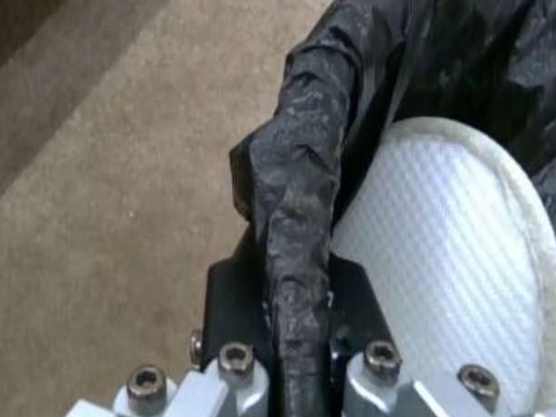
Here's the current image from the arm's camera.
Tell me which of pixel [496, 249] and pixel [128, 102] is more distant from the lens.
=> Pixel [128, 102], I'd say.
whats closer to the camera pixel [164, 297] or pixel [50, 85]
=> I'd say pixel [164, 297].
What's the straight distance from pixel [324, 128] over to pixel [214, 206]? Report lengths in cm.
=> roughly 43.6 centimeters
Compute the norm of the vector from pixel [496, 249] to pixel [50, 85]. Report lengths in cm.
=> Best guess: 59.7 centimeters.
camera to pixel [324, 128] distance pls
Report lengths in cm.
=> Roughly 12.1 centimeters from the viewpoint.
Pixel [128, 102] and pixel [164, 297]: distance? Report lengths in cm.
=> That's roughly 22.2 centimeters.
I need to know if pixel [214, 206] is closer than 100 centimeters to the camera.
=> yes
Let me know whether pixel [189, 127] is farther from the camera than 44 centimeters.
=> yes
